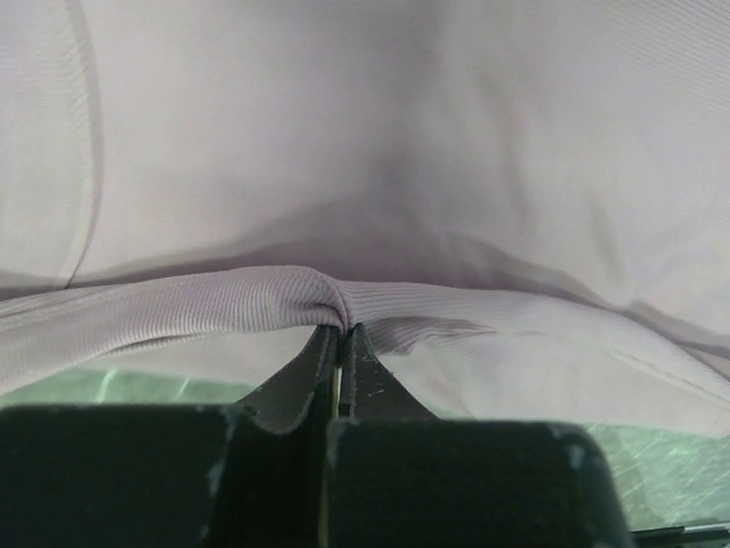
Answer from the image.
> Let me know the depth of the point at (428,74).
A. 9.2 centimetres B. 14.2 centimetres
B
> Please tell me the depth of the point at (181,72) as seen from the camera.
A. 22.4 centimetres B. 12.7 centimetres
B
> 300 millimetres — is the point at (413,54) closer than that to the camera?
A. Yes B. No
A
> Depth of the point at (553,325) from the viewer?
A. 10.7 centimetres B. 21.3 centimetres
B
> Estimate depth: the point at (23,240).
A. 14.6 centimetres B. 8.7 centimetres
A
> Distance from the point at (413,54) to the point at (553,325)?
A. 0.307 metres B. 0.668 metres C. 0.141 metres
C
